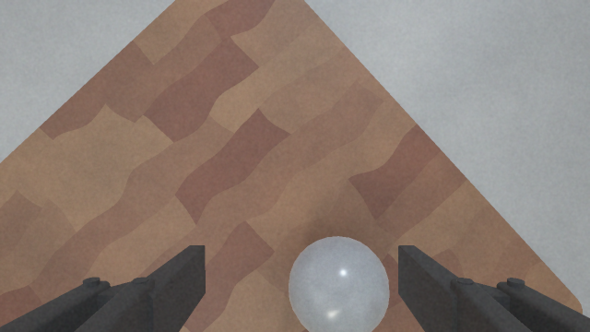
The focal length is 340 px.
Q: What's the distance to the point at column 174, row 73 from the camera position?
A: 24.0 cm
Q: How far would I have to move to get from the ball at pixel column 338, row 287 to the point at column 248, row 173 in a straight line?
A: 10.1 cm
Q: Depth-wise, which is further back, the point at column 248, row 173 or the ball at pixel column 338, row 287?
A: the point at column 248, row 173
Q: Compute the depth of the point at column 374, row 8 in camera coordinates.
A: 23.9 cm
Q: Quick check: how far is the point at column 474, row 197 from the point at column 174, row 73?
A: 23.0 cm
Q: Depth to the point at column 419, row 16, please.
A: 23.9 cm
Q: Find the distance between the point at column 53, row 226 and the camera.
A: 24.1 cm
